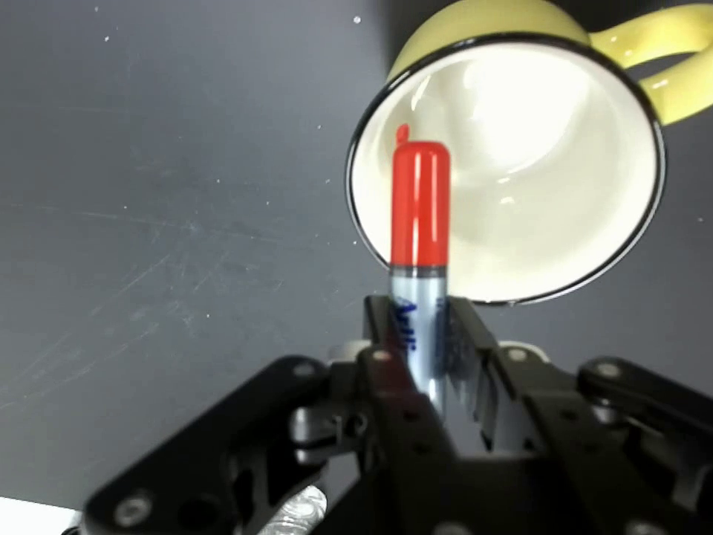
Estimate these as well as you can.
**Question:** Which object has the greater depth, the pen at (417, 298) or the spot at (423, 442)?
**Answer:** pen at (417, 298)

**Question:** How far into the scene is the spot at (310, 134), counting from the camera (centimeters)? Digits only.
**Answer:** 27.4

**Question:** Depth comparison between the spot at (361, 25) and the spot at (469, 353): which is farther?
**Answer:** spot at (361, 25)

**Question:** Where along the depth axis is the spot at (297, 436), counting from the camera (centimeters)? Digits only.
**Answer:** 11.8

